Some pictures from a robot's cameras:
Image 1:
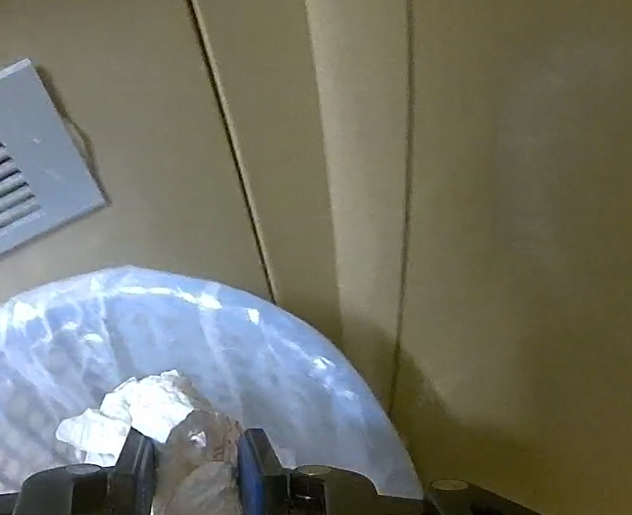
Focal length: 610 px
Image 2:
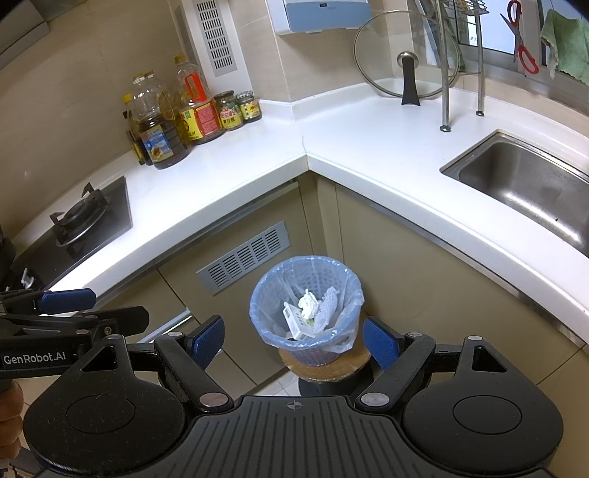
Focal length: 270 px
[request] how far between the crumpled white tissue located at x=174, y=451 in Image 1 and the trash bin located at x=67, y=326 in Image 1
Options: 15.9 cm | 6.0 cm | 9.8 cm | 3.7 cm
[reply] 15.9 cm
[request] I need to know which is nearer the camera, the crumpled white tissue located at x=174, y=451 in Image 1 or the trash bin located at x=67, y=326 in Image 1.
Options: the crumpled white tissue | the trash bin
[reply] the crumpled white tissue
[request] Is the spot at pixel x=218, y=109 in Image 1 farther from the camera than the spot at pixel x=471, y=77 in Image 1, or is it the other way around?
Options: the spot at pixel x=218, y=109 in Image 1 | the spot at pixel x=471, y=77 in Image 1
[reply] the spot at pixel x=218, y=109 in Image 1
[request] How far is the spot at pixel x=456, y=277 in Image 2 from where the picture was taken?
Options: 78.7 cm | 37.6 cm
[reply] 37.6 cm
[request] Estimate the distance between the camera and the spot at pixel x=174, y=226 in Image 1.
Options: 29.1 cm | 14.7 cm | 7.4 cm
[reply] 29.1 cm
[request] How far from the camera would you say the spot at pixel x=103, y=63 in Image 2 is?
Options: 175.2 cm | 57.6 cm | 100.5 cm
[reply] 57.6 cm
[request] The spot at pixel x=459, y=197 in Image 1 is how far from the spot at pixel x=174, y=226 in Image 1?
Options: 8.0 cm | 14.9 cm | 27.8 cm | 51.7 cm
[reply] 14.9 cm
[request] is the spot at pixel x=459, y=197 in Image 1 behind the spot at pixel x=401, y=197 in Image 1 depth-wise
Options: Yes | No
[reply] No
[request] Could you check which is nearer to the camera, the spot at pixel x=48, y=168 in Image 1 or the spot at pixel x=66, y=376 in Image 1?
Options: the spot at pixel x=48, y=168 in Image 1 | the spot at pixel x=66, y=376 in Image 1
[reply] the spot at pixel x=48, y=168 in Image 1
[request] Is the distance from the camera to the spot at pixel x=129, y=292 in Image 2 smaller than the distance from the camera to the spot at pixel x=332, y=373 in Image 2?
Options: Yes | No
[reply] Yes
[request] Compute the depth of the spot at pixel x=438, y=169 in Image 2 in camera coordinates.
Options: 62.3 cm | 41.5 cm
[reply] 41.5 cm
